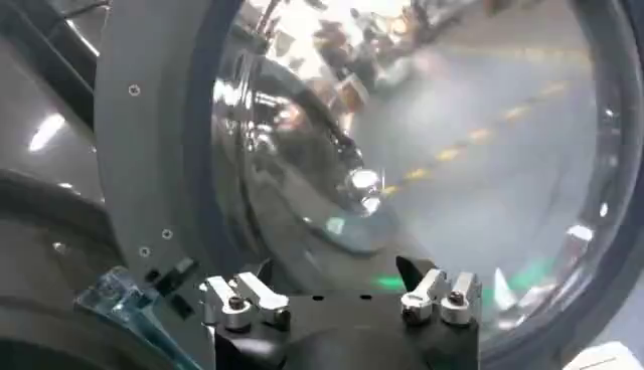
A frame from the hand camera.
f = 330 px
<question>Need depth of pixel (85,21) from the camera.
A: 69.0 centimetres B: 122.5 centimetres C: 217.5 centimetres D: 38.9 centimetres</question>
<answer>D: 38.9 centimetres</answer>
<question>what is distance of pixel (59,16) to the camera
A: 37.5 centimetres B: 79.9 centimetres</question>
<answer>A: 37.5 centimetres</answer>
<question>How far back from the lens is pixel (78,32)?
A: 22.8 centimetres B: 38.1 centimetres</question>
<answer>B: 38.1 centimetres</answer>
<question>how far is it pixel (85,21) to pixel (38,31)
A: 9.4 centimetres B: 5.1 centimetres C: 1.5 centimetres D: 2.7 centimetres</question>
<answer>B: 5.1 centimetres</answer>
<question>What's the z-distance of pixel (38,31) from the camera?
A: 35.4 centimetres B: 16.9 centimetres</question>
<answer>A: 35.4 centimetres</answer>
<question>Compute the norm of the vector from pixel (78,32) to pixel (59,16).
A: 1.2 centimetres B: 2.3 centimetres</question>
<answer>B: 2.3 centimetres</answer>
